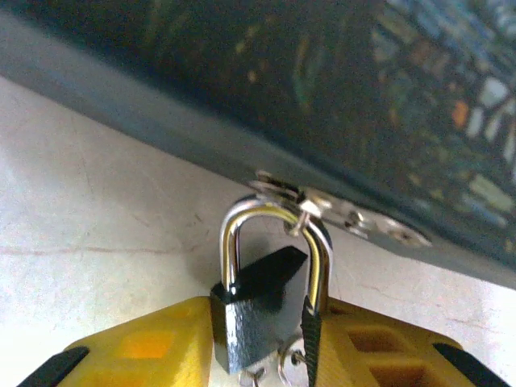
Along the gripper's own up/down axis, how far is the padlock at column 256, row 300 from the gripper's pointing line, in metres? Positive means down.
-0.011
